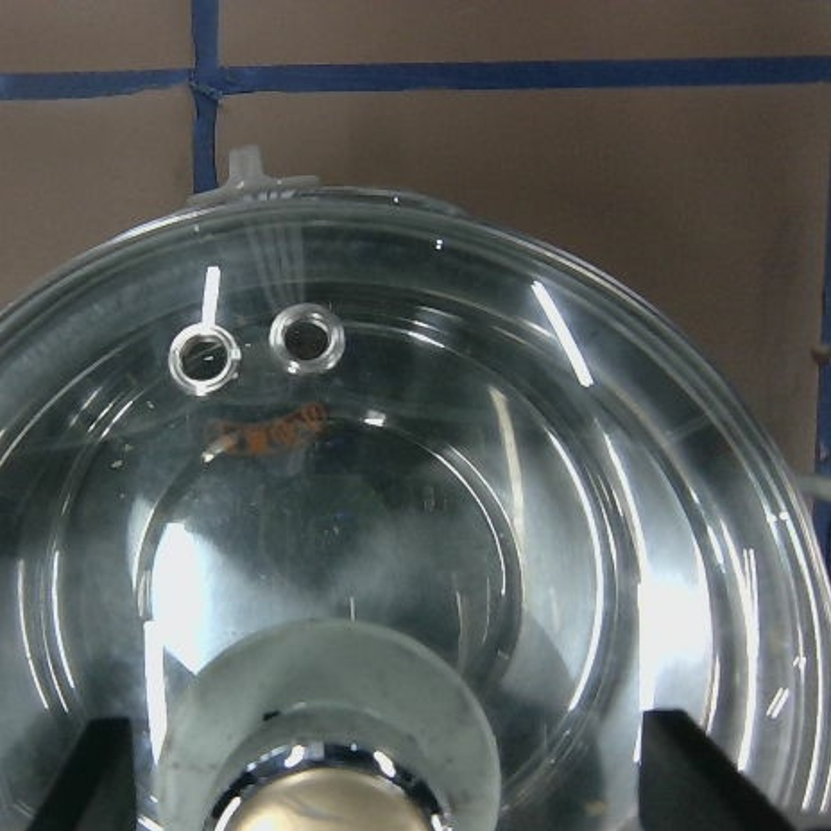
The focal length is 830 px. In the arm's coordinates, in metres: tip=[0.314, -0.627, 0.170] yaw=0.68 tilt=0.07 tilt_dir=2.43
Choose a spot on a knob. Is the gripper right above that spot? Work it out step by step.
Knob: pixel (325, 826)
Going straight down, the gripper lands at: (380, 729)
Offset right in the image ~ -0.011 m
Offset up in the image ~ -0.007 m
Image right, in the arm's axes = (cos(yaw), sin(yaw)) = (cos(0.68), sin(0.68)) = (0.778, 0.629)
Image up, in the arm's axes = (-sin(yaw), cos(yaw)) = (-0.629, 0.778)
Move = offset right * image right + offset up * image up = -0.011 * (0.778, 0.629) + (-0.007) * (-0.629, 0.778) = (-0.004, -0.012) m
Goal = tip + move = (0.314, -0.627) + (-0.004, -0.012) = (0.310, -0.639) m
Distance to move = sqrt((-0.004)**2 + (-0.012)**2) = 0.013 m
Lined up (within 0.02 m)? 0.013 < 0.02, so yes
